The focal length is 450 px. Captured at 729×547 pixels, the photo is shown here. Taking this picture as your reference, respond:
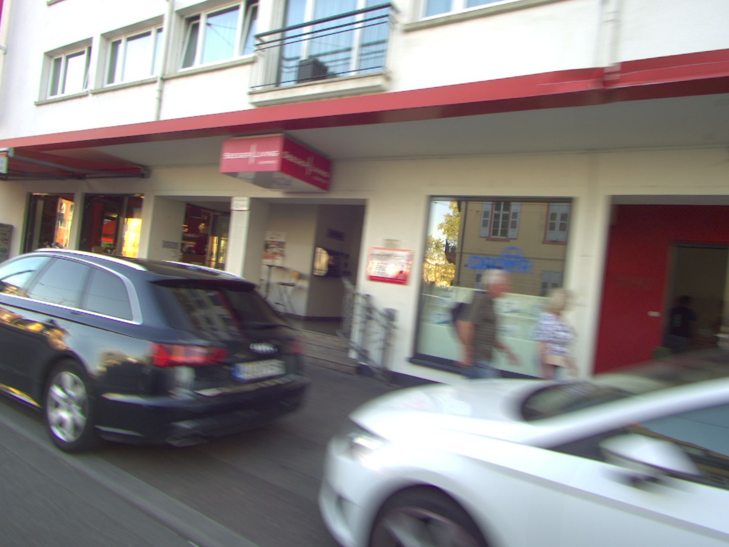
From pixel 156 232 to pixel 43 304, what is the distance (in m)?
6.83

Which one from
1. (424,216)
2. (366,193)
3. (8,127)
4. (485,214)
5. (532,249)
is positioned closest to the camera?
(424,216)

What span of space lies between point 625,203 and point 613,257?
1.68 m

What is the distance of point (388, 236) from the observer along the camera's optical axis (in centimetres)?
692

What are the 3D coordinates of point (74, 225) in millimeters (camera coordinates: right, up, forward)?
(-7515, 1179, 11701)

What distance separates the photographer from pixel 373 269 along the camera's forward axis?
276 inches

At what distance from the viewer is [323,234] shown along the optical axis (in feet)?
34.4

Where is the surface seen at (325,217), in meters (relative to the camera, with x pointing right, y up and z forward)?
(-0.89, 1.25, 10.48)

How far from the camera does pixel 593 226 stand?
5.52 m

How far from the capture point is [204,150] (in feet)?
26.4

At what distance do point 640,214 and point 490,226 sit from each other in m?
5.02

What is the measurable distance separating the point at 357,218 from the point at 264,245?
3306mm

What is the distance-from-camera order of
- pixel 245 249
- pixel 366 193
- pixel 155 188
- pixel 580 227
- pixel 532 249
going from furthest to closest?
1. pixel 532 249
2. pixel 155 188
3. pixel 245 249
4. pixel 366 193
5. pixel 580 227

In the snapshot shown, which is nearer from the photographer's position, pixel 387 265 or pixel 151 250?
pixel 387 265

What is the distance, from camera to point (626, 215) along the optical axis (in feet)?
23.1

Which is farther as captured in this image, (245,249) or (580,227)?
(245,249)

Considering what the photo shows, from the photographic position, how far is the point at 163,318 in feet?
10.5

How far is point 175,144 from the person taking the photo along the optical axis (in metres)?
7.91

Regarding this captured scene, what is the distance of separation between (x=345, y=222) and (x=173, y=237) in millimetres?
4074

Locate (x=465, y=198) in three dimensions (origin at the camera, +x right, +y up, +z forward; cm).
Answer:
(145, 103, 645)

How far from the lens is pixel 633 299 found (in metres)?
6.91

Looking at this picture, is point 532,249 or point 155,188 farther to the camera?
point 532,249

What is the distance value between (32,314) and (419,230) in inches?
186
